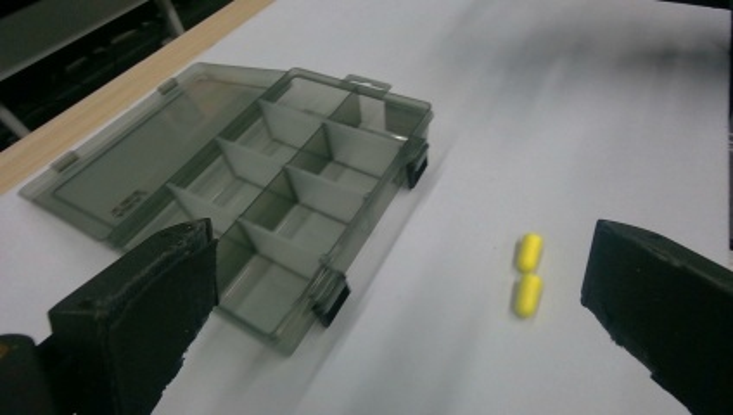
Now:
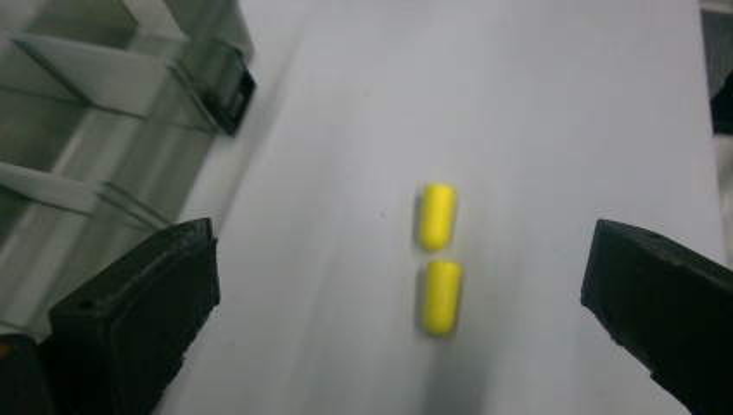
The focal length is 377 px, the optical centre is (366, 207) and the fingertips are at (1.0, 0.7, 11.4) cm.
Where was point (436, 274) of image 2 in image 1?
[527, 280]
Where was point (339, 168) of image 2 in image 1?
[471, 217]
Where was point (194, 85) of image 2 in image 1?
[405, 158]
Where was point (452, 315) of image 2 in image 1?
[534, 307]
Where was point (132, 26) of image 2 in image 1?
[358, 123]
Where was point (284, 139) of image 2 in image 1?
[439, 196]
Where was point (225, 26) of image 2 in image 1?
[423, 132]
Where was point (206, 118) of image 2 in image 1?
[401, 176]
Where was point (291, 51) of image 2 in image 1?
[448, 149]
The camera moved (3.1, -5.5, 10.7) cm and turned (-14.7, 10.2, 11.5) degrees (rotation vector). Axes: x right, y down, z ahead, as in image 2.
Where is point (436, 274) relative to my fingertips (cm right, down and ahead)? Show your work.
In image 1: (527, 280)
Lens distortion: small
Without the rotation = (527, 280) rotated by (14.7, -10.2, -11.5) degrees = (453, 156)
Parallax in y = 156 - 274 = -118 px
Pixels from centre = 156 - 207 = -51 px
Depth = (focal length × move down - pixels from centre × move ahead) / parallax = (377 × (-5.5) - (-51) × 10.7) / (-118) = (-2073.5 - (-545.7)) / (-118) = -1527.8 / (-118) = 12.9 cm
Right of the camera = (x - centre x) × depth / focal length = (436 - 366) × 12.9 / 377 = 2.4 cm
Down from the camera = (y - centre y) × depth / focal length = (274 - 207) × 12.9 / 377 = 2.3 cm
From the fingertips = (right, down, depth) - fingertips = (2.4, 2.3, 12.9) - (1.0, 0.7, 11.4) = (1.4, 1.6, 1.5) cm
Between the fingers? no
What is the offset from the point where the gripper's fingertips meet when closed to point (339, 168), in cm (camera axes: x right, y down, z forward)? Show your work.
In image 1: (471, 217)
Lens distortion: small
Without the rotation = (471, 217) rotated by (14.7, -10.2, -11.5) degrees = (394, 106)
Parallax in y = 106 - 168 = -62 px
Pixels from centre = 106 - 207 = -101 px
Depth = (focal length × move down - pixels from centre × move ahead) / parallax = (377 × (-5.5) - (-101) × 10.7) / (-62) = (-2073.5 - (-1080.7)) / (-62) = -992.8 / (-62) = 16.0 cm
Right of the camera = (x - centre x) × depth / focal length = (339 - 366) × 16.0 / 377 = -1.1 cm
Down from the camera = (y - centre y) × depth / focal length = (168 - 207) × 16.0 / 377 = -1.7 cm
From the fingertips = (right, down, depth) - fingertips = (-1.1, -1.7, 16.0) - (1.0, 0.7, 11.4) = (-2.1, -2.4, 4.6) cm
Between the fingers? no
